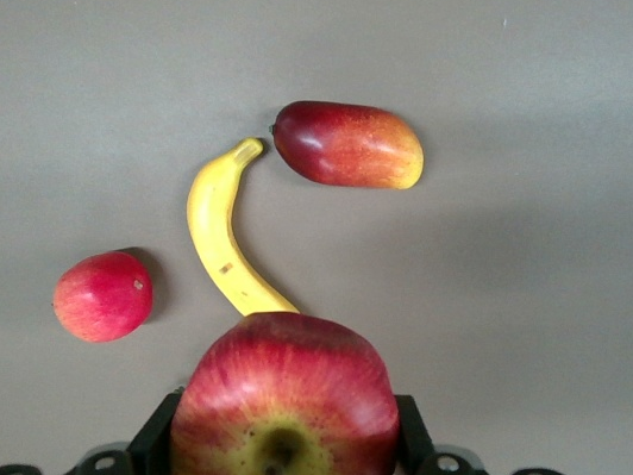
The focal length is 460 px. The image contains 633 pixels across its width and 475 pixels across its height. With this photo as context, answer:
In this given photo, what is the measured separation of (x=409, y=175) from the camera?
14.38 inches

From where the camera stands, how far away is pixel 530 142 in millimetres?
394

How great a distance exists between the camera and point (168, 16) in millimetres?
381

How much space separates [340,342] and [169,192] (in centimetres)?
32.4

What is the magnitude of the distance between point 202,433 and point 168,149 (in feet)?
1.082

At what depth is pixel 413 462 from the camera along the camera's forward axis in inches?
4.63

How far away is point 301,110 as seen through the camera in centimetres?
34.7

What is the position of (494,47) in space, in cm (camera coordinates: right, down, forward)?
(14.5, -15.5, 37.9)

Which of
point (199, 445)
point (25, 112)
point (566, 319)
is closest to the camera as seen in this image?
point (199, 445)

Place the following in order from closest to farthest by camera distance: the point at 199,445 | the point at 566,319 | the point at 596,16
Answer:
the point at 199,445 < the point at 596,16 < the point at 566,319

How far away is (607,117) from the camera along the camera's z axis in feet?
1.271

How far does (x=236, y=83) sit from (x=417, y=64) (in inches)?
5.94

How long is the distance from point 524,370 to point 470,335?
0.066m

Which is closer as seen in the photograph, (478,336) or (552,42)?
(552,42)

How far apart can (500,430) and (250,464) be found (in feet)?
1.374

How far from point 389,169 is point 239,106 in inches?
5.51

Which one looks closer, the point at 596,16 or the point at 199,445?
the point at 199,445

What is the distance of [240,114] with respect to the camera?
0.397 meters

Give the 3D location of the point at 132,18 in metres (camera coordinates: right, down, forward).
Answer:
(-0.151, -0.179, 0.382)

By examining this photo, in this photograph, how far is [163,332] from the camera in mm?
443

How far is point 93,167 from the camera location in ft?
1.342

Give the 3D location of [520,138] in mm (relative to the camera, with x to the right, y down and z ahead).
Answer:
(174, -84, 394)

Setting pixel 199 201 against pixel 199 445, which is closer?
pixel 199 445
